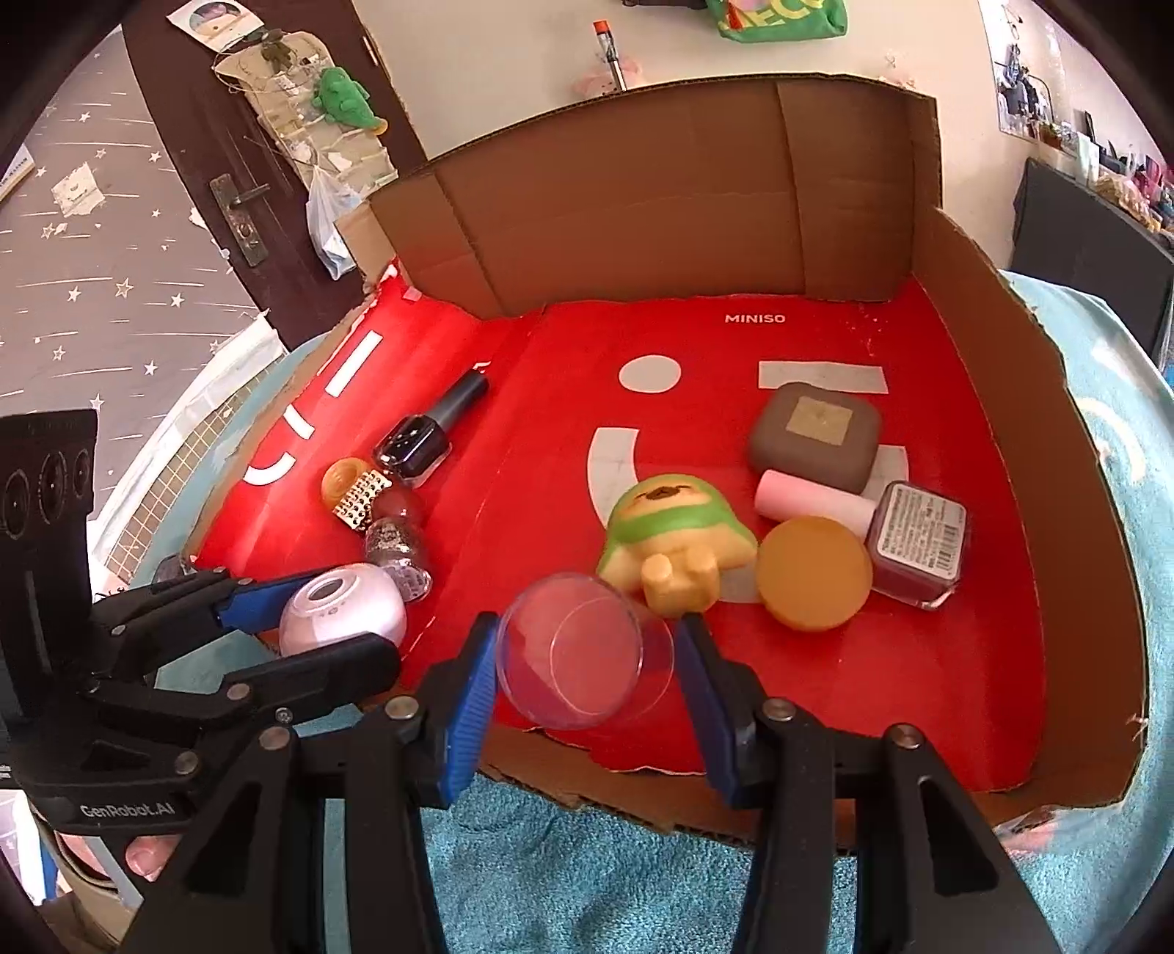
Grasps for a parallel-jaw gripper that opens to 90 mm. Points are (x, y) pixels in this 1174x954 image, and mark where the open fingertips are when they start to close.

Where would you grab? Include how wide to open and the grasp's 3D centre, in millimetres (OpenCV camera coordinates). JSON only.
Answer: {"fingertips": [[718, 446], [776, 666]], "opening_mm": 89, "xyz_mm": [52, 10, 142]}

